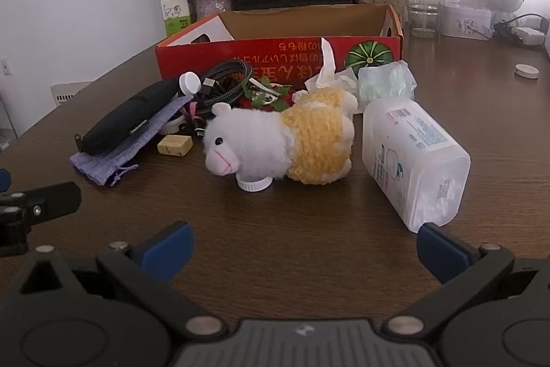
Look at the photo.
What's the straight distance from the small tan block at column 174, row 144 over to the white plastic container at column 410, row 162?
Approximately 230 mm.
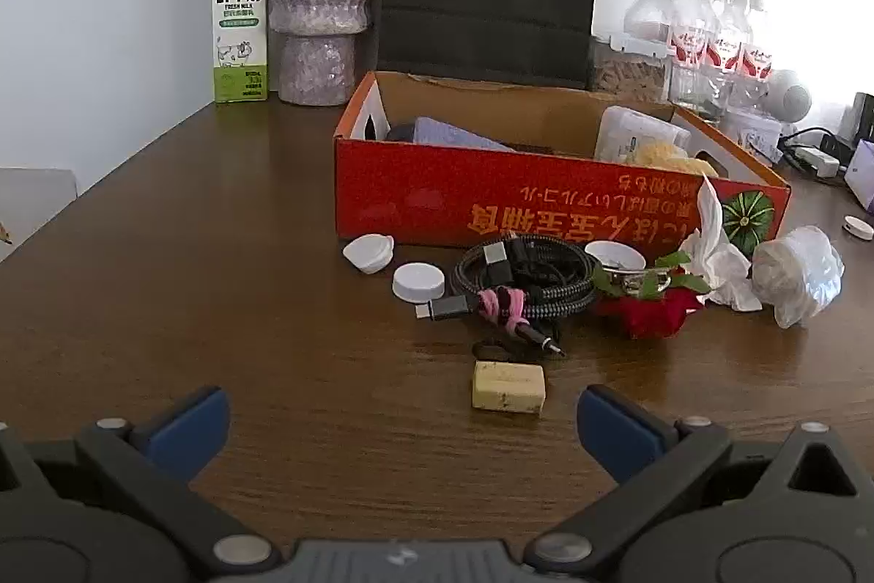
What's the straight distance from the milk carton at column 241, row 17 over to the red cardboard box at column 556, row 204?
Approximately 505 mm.
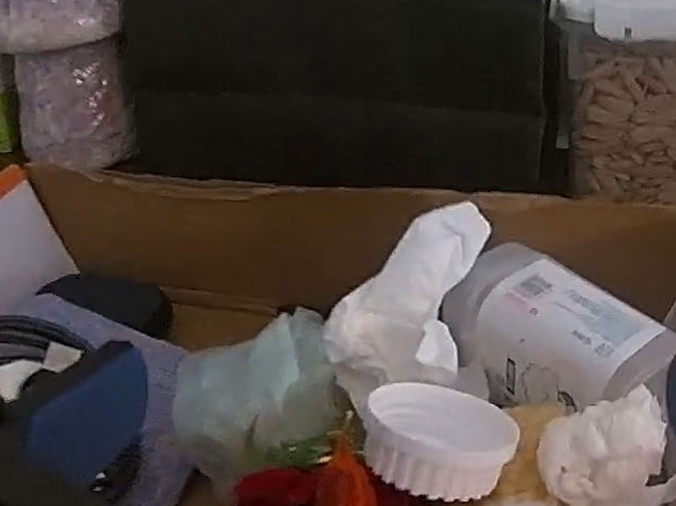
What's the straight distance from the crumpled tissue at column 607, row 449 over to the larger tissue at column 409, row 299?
Approximately 90 mm.
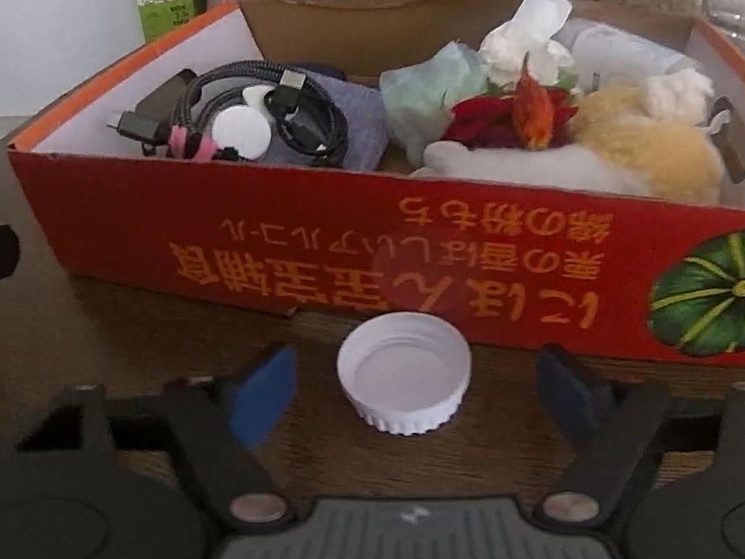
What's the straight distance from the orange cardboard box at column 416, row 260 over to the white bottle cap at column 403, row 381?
Approximately 38 mm.
